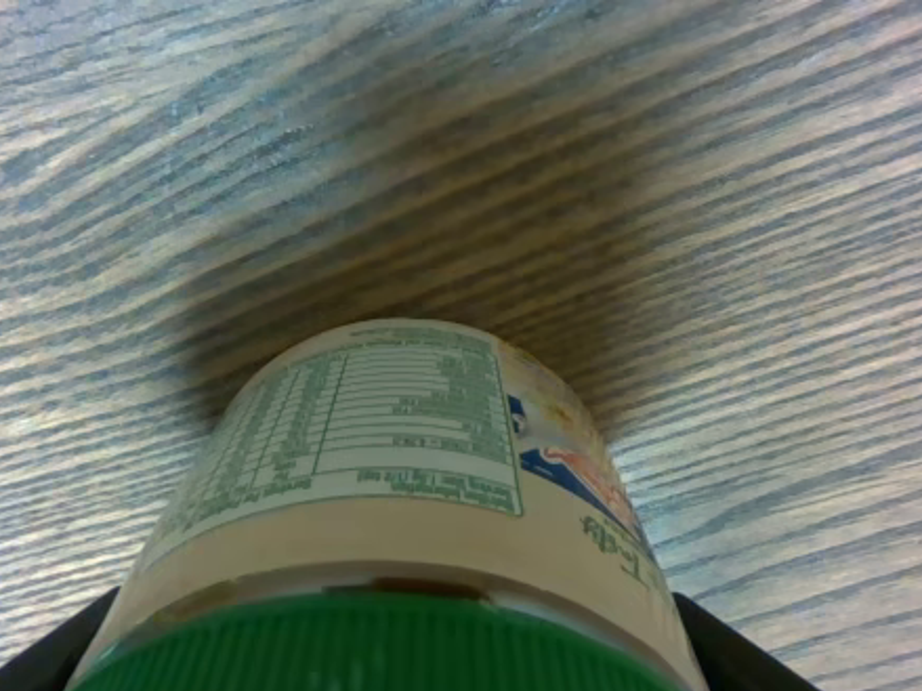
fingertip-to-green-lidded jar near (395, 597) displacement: left: 0.0 inches, up: 1.3 inches, back: 1.2 inches
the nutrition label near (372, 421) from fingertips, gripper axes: left: 0.2 inches, up: 1.4 inches, back: 0.2 inches
